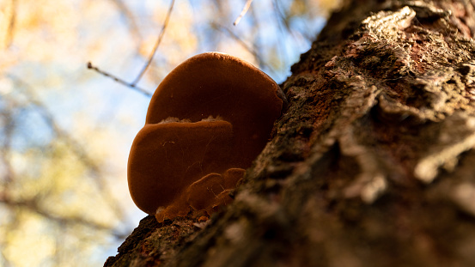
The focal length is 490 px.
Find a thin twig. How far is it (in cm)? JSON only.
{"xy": [119, 80], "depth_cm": 42.3}
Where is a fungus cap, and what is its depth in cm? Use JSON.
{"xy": [200, 133], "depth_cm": 33.6}
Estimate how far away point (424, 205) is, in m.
0.208
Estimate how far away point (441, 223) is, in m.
0.201
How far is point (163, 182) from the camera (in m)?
0.340
